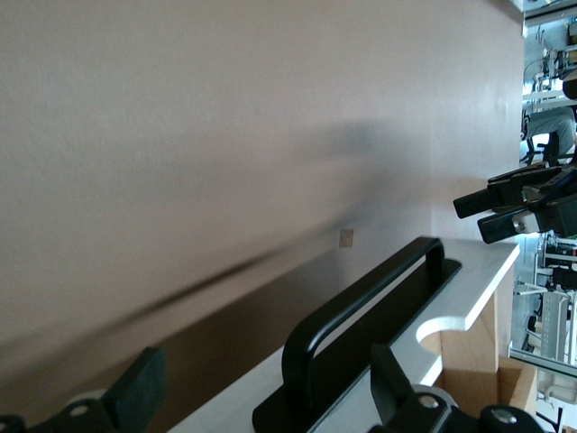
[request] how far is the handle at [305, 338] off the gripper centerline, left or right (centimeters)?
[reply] right: 1.7 centimeters
